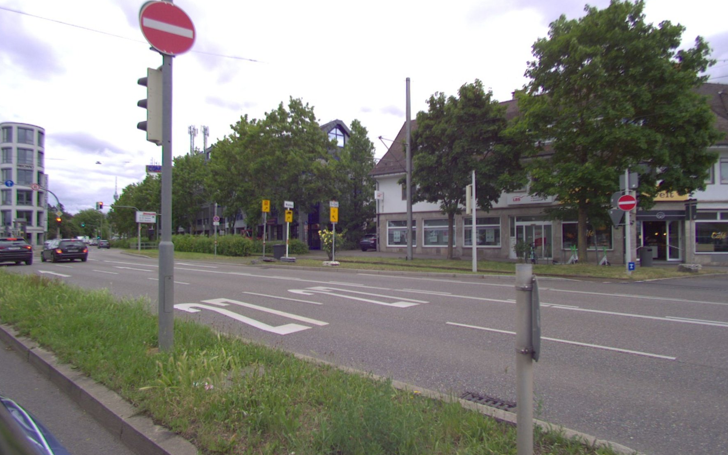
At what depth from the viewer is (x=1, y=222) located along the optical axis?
68.2m

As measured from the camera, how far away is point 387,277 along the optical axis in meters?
15.5

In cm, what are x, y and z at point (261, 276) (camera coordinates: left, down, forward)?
(411, 189, 1626)

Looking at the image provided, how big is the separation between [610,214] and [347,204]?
24411mm

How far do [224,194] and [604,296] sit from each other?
44.5 m

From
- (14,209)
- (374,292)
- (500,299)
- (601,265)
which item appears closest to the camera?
(500,299)

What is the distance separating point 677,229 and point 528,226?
26.8 ft

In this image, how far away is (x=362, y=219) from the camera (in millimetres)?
41793

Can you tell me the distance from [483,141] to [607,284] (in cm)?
998

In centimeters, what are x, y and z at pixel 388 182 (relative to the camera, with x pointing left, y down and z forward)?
(-202, -358, 3347)

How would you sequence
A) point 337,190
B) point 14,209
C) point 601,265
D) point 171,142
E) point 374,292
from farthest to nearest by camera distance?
point 14,209 → point 337,190 → point 601,265 → point 374,292 → point 171,142

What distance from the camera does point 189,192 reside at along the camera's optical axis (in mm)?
58451

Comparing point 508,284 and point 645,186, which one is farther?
point 645,186

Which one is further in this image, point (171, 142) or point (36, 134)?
point (36, 134)

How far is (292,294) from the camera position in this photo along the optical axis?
34.3ft

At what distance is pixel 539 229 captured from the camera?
29000 millimetres

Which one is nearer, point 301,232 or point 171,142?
point 171,142

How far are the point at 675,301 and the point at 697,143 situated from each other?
9.76m

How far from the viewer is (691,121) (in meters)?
16.6

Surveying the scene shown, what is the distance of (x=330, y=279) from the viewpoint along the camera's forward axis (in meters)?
14.8

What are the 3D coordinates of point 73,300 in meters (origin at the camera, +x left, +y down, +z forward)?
(5.51, 1.35, 7.71)

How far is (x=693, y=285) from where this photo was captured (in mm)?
13074

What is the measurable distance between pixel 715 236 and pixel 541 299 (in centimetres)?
2128
